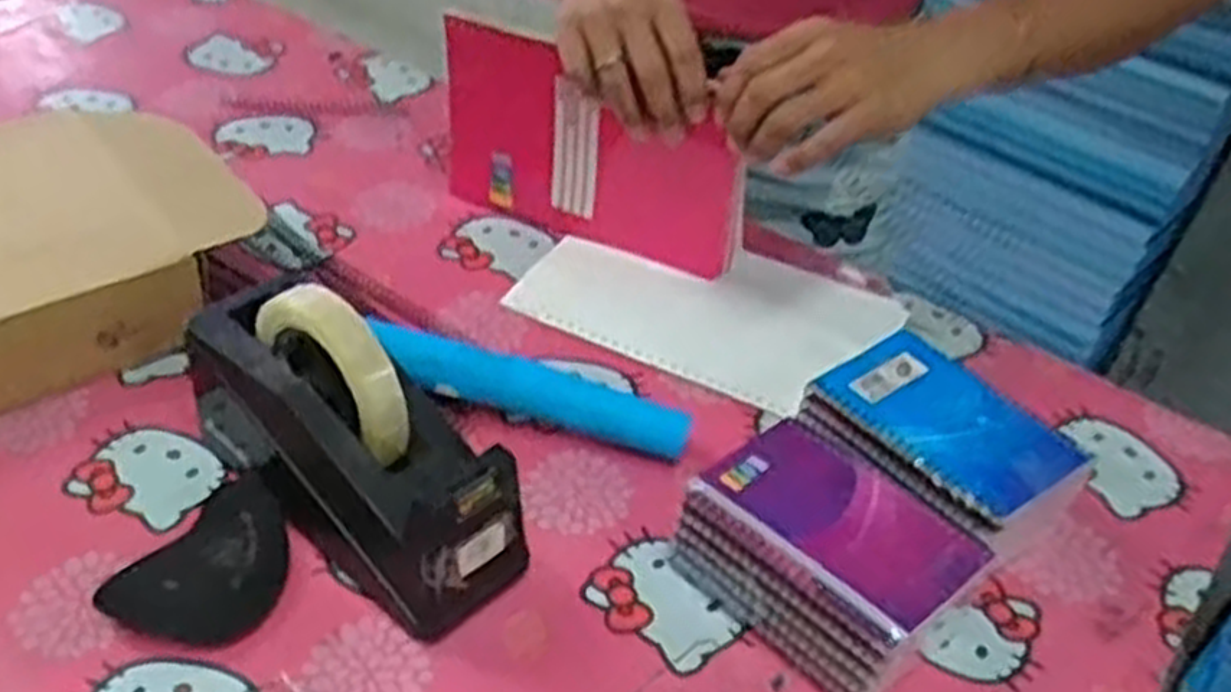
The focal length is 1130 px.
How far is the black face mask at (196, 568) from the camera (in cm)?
58.6
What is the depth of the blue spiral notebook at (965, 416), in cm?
62.9
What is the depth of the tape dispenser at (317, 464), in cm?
59.3
